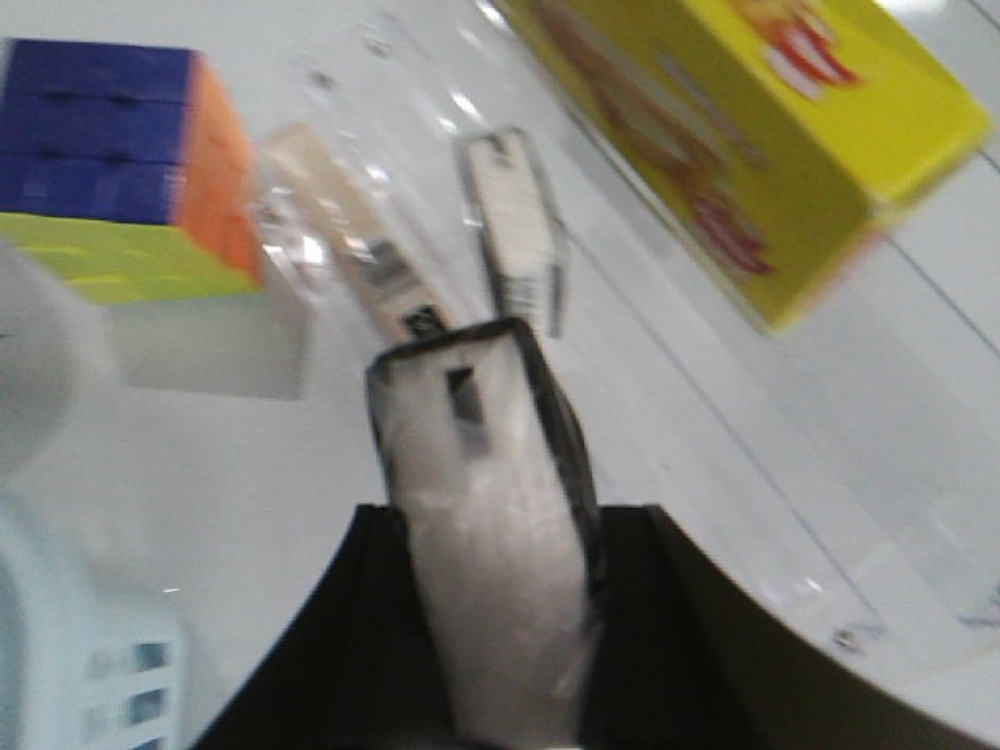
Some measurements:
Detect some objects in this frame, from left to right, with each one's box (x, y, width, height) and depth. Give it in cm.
- rubik's cube: [0, 39, 258, 264]; 33.3 cm
- yellow cardboard box: [495, 0, 494, 328]; 19.5 cm

